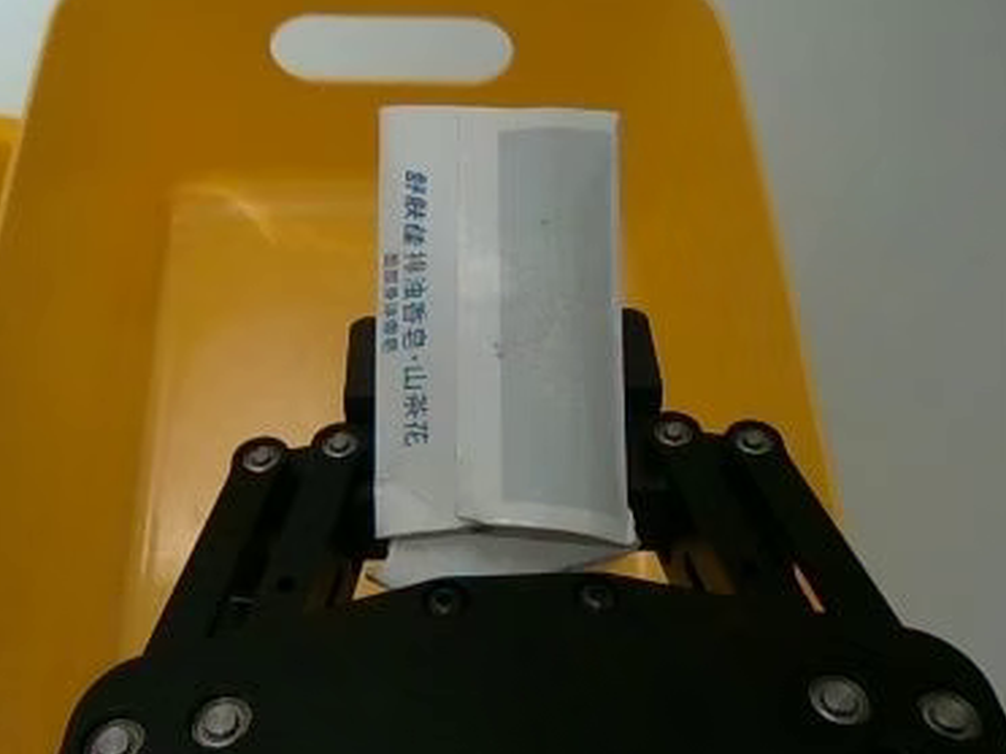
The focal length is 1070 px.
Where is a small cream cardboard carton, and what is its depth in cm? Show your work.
Position in the image: (504, 277)
Endpoints: (505, 109), (505, 533)
Size in the image = 533 - 109 = 424 px
Physical size: about 6.1 cm
Depth = focal length * physical size / size in the image = 1070 * 6.1 / 424 = 15.4 cm
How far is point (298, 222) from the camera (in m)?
0.400
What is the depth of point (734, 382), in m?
0.299
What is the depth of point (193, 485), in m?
0.352
